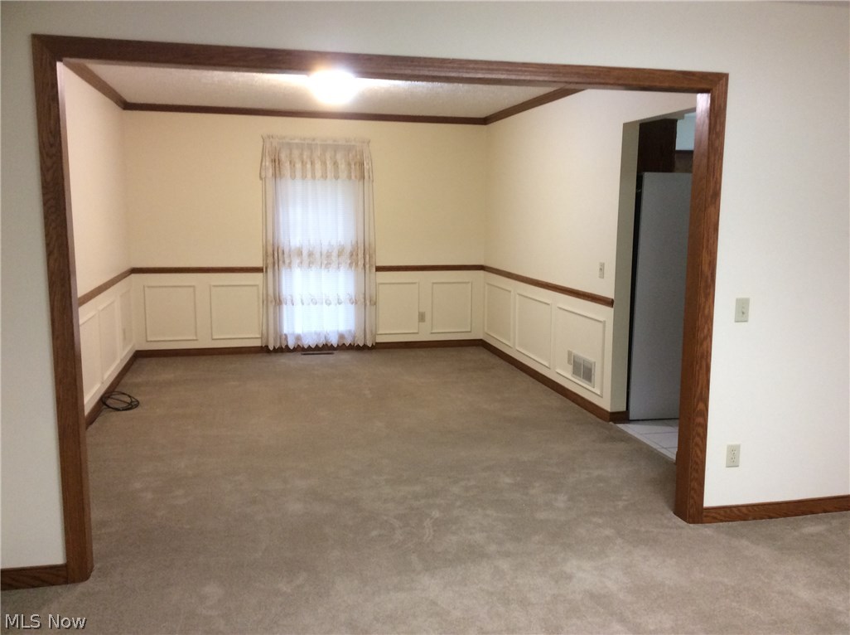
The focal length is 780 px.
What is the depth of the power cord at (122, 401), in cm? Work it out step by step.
Opposite edges: (100, 401), (139, 401)
Actual size ~ 29.8 cm
Size in pixels = 139 - 100 = 39 px
Depth = focal length * actual size / size in pixels = 780 * 29.8 / 39 = 596.0 cm
